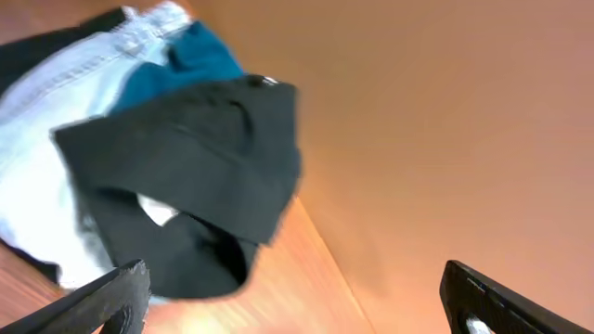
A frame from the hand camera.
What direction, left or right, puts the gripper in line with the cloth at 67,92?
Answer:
left
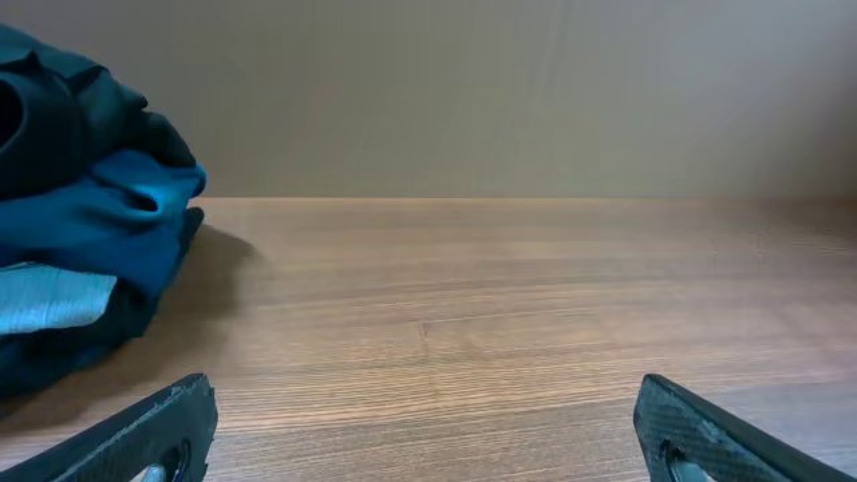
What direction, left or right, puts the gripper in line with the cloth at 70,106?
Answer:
left
